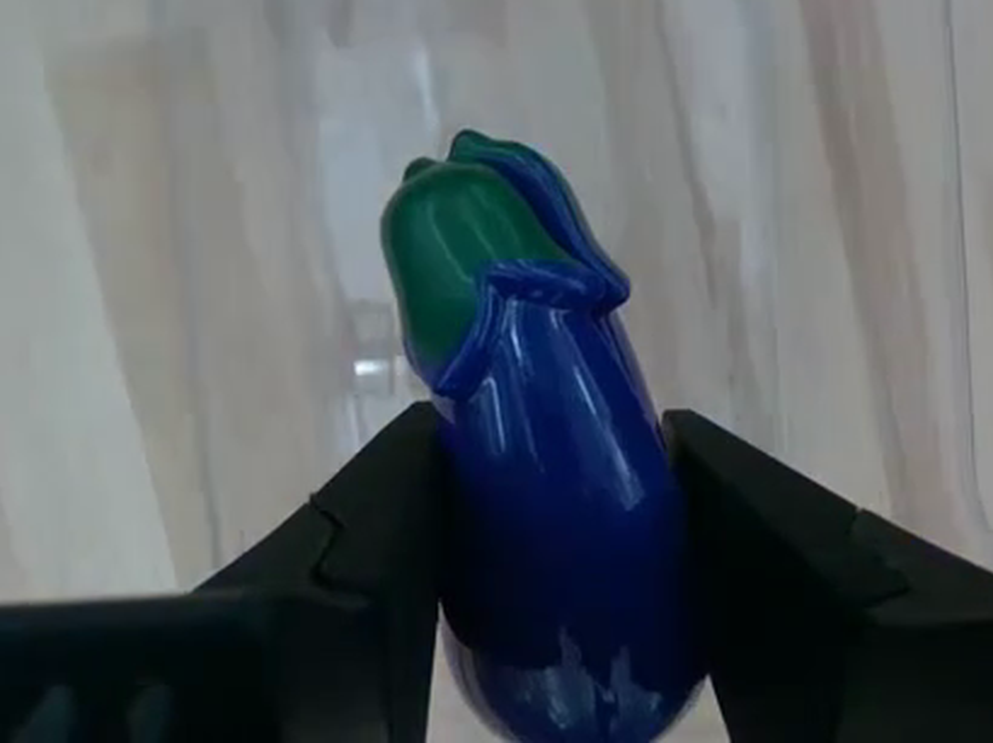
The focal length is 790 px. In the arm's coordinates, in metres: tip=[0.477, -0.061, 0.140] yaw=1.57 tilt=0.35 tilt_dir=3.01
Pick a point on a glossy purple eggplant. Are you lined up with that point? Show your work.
Glossy purple eggplant: pixel (577, 661)
Spot straight below the gripper: (573, 451)
Offset right in the picture ≈ -0.003 m
Offset up in the picture ≈ -0.020 m
Picture right, in the arm's axes = (cos(yaw), sin(yaw)) = (cos(1.57), sin(1.57)) = (0.001, 1.000)
Picture up, in the arm's axes = (-sin(yaw), cos(yaw)) = (-1.000, 0.001)
Move = offset right · picture right + offset up · picture up = -0.003 · (0.001, 1.000) + (-0.020) · (-1.000, 0.001) = (0.020, -0.003) m
Goal = tip + move = (0.477, -0.061) + (0.020, -0.003) = (0.497, -0.064) m
Length of the move = √(0.020² + (-0.003)²) = 0.02022 m
Lined up (within 0.02 m)? 0.02022 ≥ 0.02, so no
